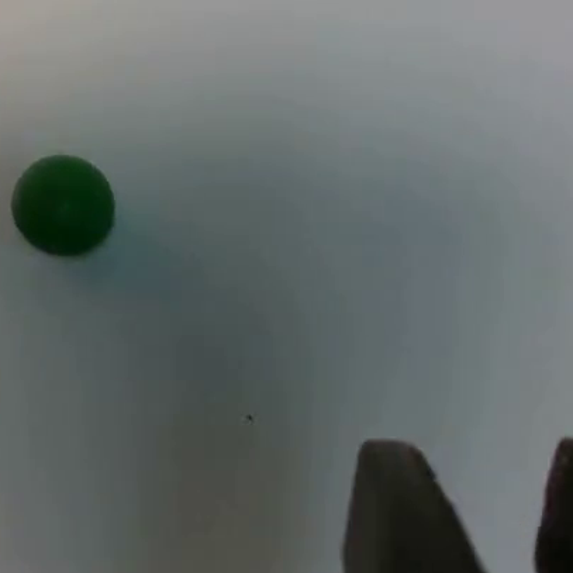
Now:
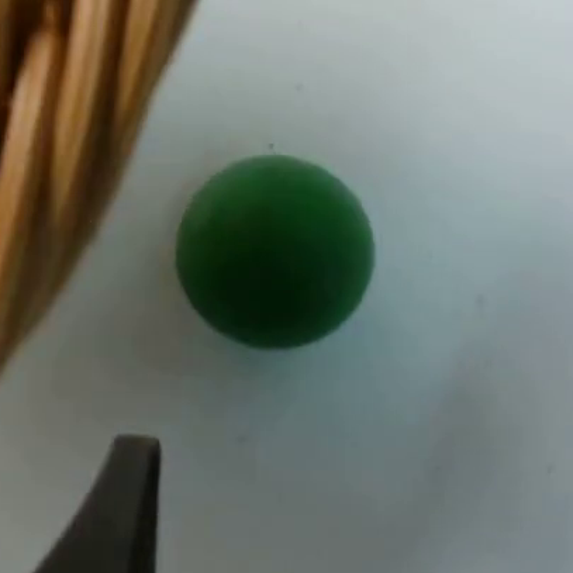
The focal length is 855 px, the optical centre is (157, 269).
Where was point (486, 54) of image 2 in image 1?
[166, 65]
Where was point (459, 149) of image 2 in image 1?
[165, 121]
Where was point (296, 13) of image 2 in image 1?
[60, 77]
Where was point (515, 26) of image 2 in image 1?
[178, 45]
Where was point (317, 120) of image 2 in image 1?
[86, 130]
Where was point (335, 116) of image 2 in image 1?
[95, 124]
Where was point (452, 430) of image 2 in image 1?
[197, 266]
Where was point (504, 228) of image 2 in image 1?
[199, 154]
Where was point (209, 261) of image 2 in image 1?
[30, 216]
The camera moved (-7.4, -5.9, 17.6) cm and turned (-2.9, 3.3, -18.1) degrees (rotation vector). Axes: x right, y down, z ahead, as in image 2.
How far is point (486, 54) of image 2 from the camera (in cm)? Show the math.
Match in image 1: (166, 65)
Lens distortion: small
With the camera's turn undone = (166, 65) rotated by (2.9, -3.3, 18.1) degrees = (188, 25)
Parallax in x = 188 − 486 = -298 px
Pixels from centre = 188 − 157 = 31 px
Depth = (focal length × move right − pixels from centre × move ahead) ÷ parallax = (855 × (-7.4) − 31 × 17.6) ÷ (-298) = (-6327 − 545.6) ÷ (-298) = -6872.6 ÷ (-298) = 23.1 cm
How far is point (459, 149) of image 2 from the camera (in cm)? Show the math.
Match in image 1: (165, 121)
Lens distortion: small
With the camera's turn undone = (165, 121) rotated by (2.9, -3.3, 18.1) degrees = (169, 79)
Parallax in x = 169 − 459 = -290 px
Pixels from centre = 169 − 157 = 12 px
Depth = (focal length × move right − pixels from centre × move ahead) ÷ parallax = (855 × (-7.4) − 12 × 17.6) ÷ (-290) = (-6327 − 211.2) ÷ (-290) = -6538.2 ÷ (-290) = 22.5 cm
